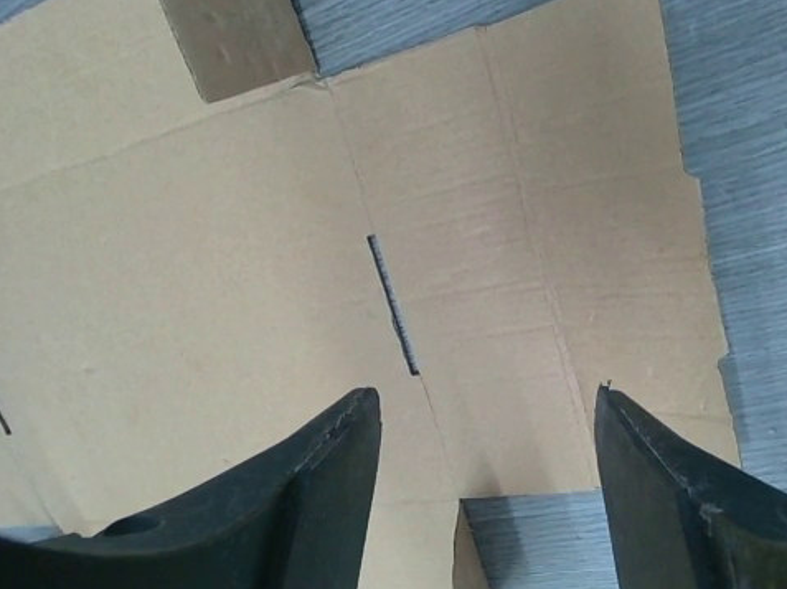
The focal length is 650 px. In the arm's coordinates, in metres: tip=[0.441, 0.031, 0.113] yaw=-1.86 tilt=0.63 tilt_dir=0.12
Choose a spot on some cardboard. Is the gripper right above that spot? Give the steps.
Cardboard: pixel (179, 301)
Going straight down, the gripper lands at: (560, 293)
Error right in the image ~ -0.174 m
Error up in the image ~ -0.016 m
Image right, in the arm's axes = (cos(yaw), sin(yaw)) = (cos(-1.86), sin(-1.86)) = (-0.285, -0.958)
Image up, in the arm's axes = (-sin(yaw), cos(yaw)) = (0.958, -0.285)
Move = error right * image right + error up * image up = -0.174 * (-0.285, -0.958) + (-0.016) * (0.958, -0.285) = (0.034, 0.171) m
Goal = tip + move = (0.441, 0.031) + (0.034, 0.171) = (0.475, 0.202) m
Length of the move = sqrt(0.034**2 + 0.171**2) = 0.174 m
Lined up (within 0.02 m)? 0.174 >= 0.02, so no
